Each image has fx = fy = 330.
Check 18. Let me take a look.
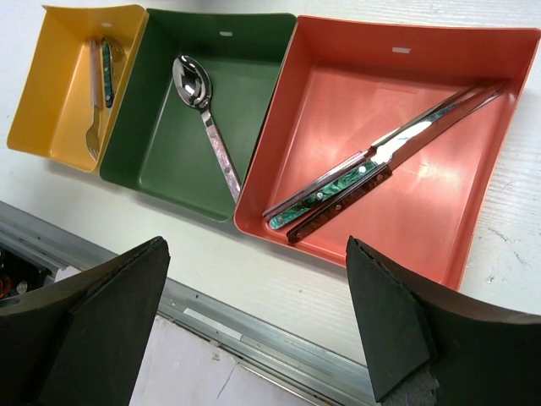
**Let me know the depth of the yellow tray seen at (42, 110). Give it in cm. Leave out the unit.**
47

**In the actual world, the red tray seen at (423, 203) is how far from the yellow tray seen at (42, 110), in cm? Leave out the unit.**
51

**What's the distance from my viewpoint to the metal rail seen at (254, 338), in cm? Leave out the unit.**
34

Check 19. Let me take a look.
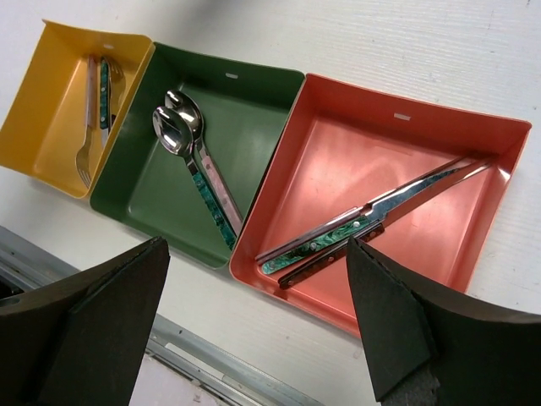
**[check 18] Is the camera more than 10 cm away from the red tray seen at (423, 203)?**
yes

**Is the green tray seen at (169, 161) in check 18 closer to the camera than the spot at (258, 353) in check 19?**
no

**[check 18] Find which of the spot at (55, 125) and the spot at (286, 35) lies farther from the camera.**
spot at (55, 125)

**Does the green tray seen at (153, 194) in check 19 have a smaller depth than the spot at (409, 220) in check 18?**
no

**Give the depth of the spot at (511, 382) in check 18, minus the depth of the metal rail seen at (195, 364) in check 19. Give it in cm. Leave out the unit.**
-30

